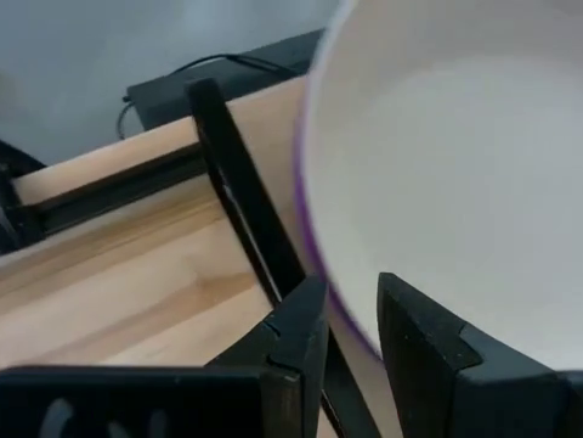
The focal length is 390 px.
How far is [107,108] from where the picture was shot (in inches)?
45.64

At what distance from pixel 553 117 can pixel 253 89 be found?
23.43 inches

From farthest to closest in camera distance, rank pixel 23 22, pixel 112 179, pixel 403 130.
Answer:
pixel 23 22 → pixel 112 179 → pixel 403 130

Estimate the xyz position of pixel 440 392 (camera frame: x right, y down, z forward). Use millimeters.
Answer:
(24, 28, 61)

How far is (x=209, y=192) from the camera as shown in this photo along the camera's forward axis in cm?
31.3

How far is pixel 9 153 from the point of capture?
289 mm

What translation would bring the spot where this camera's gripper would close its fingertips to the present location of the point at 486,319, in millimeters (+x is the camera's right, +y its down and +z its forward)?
(63, 22, 49)

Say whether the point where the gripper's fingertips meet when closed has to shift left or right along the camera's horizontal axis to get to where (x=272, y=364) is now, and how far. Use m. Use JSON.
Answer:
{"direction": "left", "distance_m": 0.021}

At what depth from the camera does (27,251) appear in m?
0.288

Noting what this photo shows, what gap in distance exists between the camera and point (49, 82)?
1.141 m

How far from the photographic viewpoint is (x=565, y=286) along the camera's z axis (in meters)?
0.163

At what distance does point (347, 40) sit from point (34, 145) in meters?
1.219

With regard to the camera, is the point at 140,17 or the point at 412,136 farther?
the point at 140,17

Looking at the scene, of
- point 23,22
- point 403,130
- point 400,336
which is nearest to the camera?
point 400,336

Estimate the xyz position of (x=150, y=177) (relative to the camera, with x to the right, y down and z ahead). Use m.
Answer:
(-0.101, -0.030, 0.292)

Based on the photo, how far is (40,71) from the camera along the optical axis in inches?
44.91

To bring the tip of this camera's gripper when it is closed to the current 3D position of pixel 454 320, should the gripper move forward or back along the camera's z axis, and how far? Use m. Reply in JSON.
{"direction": "back", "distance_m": 0.036}

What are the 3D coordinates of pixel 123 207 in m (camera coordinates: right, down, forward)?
(-0.124, -0.008, 0.301)

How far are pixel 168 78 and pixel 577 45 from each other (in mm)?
640

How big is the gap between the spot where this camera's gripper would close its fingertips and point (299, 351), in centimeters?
4.8

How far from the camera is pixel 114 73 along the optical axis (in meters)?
1.176

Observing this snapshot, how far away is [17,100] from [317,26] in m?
0.910

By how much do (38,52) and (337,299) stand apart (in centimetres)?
133.3

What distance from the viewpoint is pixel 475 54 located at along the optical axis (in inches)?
6.36

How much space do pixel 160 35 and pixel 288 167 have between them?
1.101m

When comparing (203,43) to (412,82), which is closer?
(412,82)

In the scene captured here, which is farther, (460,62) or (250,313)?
(250,313)
